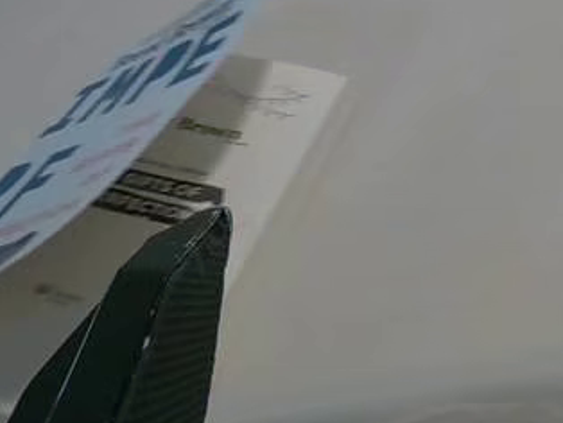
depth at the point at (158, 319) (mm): 83
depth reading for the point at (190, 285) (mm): 95
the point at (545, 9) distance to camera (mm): 443
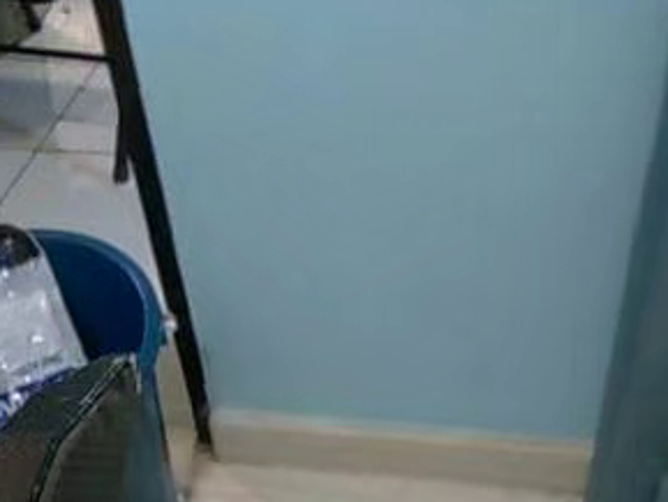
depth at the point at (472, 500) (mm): 941
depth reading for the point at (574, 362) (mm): 831
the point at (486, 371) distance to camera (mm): 860
